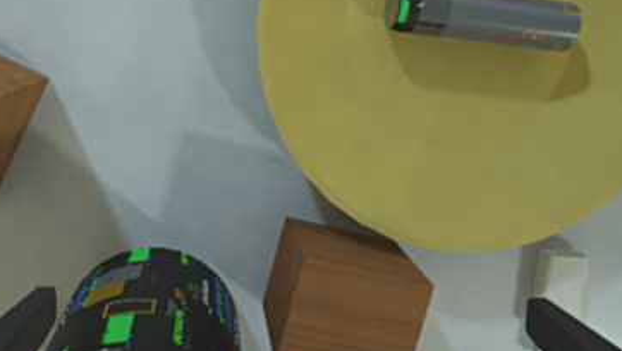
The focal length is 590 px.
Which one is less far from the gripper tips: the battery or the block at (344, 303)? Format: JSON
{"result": "block"}
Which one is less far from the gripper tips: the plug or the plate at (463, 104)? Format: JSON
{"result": "plate"}
